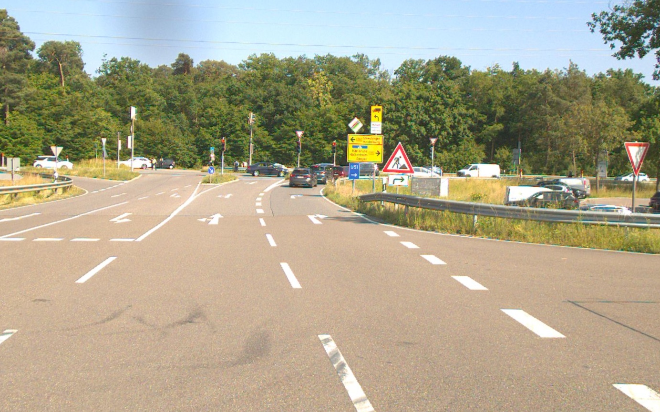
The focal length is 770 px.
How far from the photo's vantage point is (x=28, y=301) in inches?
352

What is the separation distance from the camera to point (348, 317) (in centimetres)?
826

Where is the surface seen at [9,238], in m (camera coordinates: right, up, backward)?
(-7.02, -0.68, -16.63)

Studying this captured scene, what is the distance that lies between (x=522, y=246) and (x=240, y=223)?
29.3 feet

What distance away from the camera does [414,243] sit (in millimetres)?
17035

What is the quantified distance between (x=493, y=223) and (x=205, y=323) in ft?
42.8

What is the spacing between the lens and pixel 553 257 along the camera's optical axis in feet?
47.6

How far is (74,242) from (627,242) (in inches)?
464

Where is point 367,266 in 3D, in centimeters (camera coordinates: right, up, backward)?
(61, -94, -1274)

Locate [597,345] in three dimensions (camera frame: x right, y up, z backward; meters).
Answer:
(2.43, -1.20, -7.17)

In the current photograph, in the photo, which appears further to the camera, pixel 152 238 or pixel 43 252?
pixel 152 238

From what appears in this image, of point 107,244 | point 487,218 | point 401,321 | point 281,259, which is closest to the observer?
point 401,321

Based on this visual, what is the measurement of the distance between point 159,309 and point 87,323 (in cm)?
94

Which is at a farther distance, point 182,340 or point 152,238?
point 152,238

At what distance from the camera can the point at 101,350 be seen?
6.44 m

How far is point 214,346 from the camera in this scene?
6.80 m

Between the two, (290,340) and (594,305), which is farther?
(594,305)

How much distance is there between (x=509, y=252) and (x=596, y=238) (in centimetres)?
330

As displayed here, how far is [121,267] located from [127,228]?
8.29 meters

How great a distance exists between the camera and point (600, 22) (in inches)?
820

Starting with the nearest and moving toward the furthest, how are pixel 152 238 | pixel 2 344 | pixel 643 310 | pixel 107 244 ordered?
1. pixel 2 344
2. pixel 643 310
3. pixel 107 244
4. pixel 152 238

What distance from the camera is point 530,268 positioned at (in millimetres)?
12750

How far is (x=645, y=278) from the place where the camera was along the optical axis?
39.1 ft
